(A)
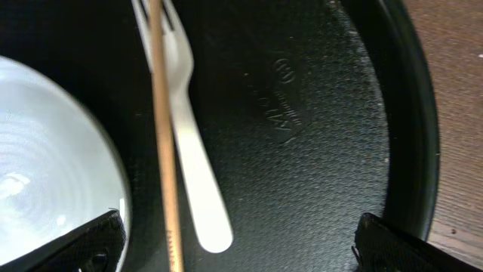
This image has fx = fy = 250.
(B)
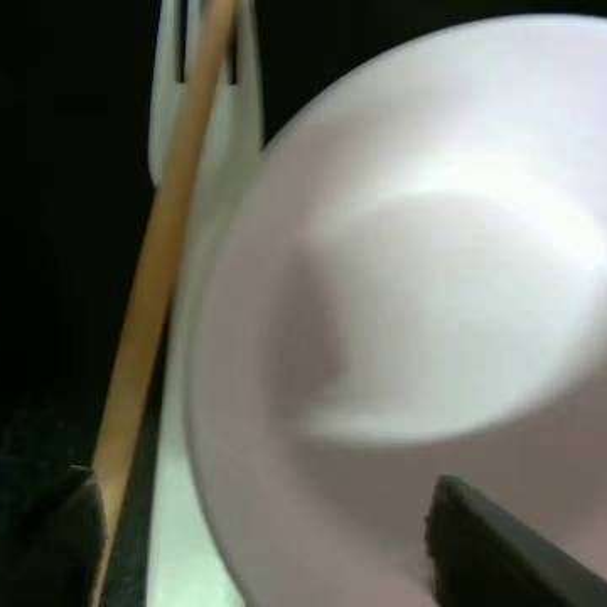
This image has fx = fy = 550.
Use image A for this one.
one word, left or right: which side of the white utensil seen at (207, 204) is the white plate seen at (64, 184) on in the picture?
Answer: Left
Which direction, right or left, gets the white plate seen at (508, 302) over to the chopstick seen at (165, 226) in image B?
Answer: Left
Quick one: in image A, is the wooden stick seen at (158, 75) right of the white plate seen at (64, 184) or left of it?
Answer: Right
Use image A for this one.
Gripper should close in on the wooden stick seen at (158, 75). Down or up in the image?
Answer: Up
